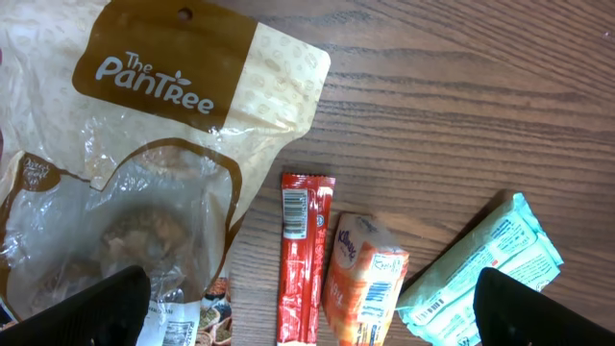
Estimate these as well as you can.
Would a hand coming straight in from the right edge of the frame pass the red stick pack seen at x=306, y=188's horizontal position before reaching the teal packet seen at x=506, y=245's?
No.
Compared with the red stick pack seen at x=306, y=188, which side edge of the frame is the teal packet seen at x=506, y=245 closer to, right or left?
Right.
If a level laser beam moves downward across the image from its top, which of the orange packet seen at x=368, y=265 or the red stick pack seen at x=306, y=188 does it cross first?
The red stick pack.
Scanning the photo from top to bottom, do you reach the teal packet seen at x=506, y=245 before the red stick pack seen at x=306, y=188?
No.
